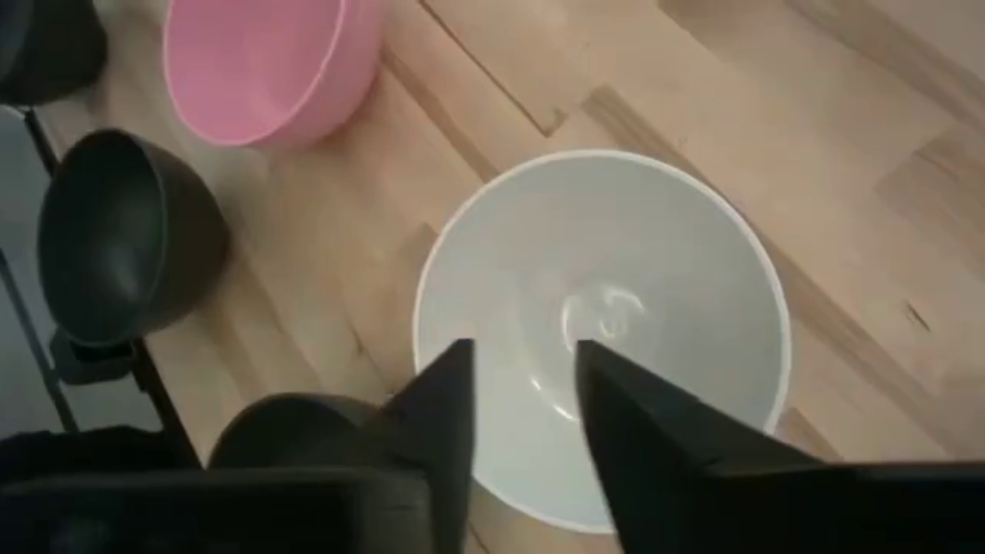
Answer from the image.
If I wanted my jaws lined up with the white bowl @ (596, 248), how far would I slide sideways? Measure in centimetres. 4.1 to the right
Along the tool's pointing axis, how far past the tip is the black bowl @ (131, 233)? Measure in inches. 11.2
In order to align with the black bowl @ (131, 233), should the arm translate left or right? left
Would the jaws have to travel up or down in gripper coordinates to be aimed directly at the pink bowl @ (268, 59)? up
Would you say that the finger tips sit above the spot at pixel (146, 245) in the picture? no
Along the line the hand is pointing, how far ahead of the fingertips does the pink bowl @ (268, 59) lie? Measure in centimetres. 27.8
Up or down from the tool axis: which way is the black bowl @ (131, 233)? down
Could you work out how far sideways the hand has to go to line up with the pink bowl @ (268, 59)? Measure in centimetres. 16.6 to the left
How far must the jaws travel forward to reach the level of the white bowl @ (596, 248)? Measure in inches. 5.6
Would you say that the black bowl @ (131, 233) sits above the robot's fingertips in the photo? yes
